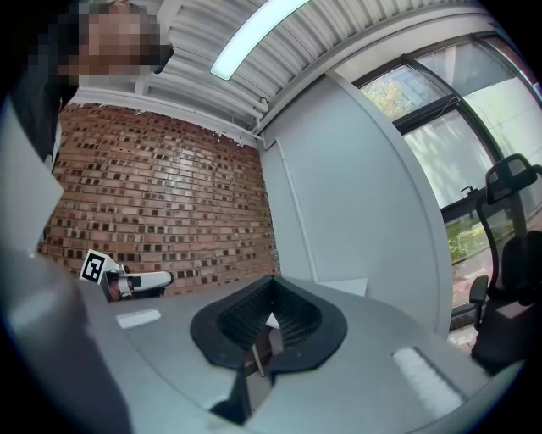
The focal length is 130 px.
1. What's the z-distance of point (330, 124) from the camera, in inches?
about 38.1 in
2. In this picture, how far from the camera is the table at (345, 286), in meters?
about 0.702 m
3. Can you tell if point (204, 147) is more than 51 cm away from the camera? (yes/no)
yes
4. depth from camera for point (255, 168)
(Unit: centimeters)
about 154.2 cm
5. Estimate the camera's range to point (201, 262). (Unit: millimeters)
about 815 mm
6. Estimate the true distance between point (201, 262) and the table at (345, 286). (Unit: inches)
about 39.3 in
